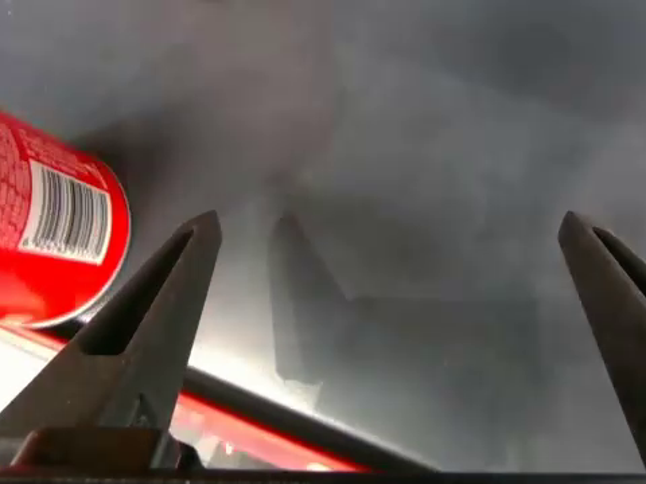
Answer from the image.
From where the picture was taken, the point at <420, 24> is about 18.0 centimetres away.
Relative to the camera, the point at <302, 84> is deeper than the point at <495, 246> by 2.4 centimetres.
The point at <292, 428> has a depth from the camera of 15.4 centimetres.
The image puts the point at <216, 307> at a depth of 16.7 centimetres.
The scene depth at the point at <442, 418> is 14.8 centimetres.
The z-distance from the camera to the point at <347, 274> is 16.2 centimetres.
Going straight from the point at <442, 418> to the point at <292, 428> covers 5.1 centimetres.
